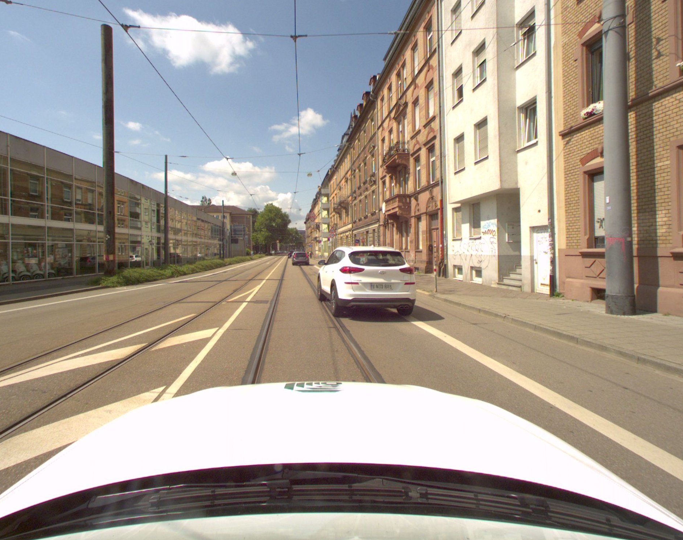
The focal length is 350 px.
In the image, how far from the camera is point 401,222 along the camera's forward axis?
83.0 feet

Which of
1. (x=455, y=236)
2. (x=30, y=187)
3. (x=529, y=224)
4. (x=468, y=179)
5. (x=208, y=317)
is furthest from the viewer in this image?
(x=30, y=187)

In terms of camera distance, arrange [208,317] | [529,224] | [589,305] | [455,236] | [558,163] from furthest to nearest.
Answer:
[455,236], [529,224], [558,163], [589,305], [208,317]

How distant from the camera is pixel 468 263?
15.9 metres

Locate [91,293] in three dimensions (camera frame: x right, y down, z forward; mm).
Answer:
(-9756, 910, 12951)

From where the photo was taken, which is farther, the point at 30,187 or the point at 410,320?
the point at 30,187

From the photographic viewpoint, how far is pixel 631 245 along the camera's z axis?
8.58 metres

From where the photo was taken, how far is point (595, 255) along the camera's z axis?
960cm

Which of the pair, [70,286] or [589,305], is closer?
[589,305]

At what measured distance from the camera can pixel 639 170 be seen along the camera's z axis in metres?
8.28

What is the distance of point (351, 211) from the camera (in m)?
43.2

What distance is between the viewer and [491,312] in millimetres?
8759

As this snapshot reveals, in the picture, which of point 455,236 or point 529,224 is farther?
point 455,236

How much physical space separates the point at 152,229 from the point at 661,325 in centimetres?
3204

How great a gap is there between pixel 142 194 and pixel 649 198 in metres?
30.4

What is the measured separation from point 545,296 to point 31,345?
1255 centimetres

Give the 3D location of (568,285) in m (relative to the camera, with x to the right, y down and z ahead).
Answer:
(6.17, 0.37, 10.42)

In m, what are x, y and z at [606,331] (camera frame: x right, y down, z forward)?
(4.46, 1.01, 6.57)

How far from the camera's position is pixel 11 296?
11465 millimetres

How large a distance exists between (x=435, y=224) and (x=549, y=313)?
1244 cm

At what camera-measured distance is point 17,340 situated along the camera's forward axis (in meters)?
5.63

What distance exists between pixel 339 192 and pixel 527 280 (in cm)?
4434

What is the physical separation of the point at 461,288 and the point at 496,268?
156 cm
